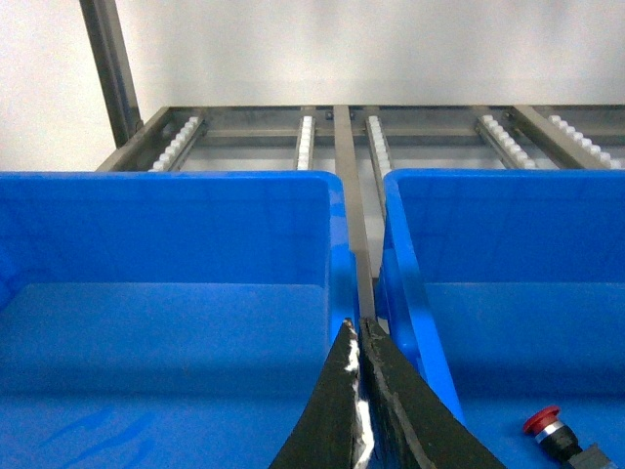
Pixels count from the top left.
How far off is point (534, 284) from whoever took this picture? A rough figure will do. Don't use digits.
Fifty centimetres.
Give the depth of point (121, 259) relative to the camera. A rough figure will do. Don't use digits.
Forty-seven centimetres.
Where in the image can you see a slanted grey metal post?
(109, 67)
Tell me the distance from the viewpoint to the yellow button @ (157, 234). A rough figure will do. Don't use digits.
Not found.
